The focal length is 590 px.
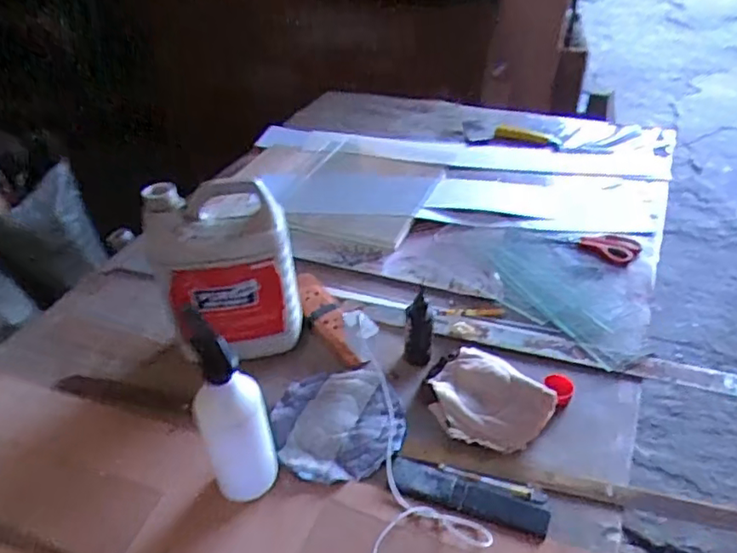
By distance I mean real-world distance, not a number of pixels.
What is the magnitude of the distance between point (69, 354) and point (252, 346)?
0.933 feet

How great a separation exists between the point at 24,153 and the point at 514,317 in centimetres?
139.5

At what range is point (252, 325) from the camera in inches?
32.21

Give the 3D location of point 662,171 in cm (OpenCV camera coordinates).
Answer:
(62.3, -22.3, 125.6)

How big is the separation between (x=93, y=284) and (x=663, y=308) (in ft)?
5.926

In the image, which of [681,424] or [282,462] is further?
[681,424]

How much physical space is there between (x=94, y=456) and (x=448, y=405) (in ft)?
1.496

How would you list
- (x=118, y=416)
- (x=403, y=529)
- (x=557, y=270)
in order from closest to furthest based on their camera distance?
1. (x=403, y=529)
2. (x=118, y=416)
3. (x=557, y=270)

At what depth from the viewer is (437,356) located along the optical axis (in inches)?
33.02

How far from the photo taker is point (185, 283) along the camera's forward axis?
770 millimetres

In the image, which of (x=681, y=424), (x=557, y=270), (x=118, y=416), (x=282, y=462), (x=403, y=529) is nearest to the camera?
(x=403, y=529)

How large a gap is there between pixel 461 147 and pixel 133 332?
840mm

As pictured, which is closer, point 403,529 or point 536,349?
point 403,529

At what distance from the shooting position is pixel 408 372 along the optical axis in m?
0.819

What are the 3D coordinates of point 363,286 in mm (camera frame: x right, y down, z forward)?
(-8, 16, 995)

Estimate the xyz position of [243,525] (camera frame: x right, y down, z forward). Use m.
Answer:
(-0.138, 0.275, 0.655)

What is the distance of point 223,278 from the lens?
769mm

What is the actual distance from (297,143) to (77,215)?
28.48 inches

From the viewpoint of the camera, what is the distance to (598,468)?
2.290 feet

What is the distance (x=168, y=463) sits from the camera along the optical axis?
0.719 meters

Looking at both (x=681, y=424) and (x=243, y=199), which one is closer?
(x=243, y=199)

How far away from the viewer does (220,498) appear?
674 millimetres

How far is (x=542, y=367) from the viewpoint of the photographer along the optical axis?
816 millimetres
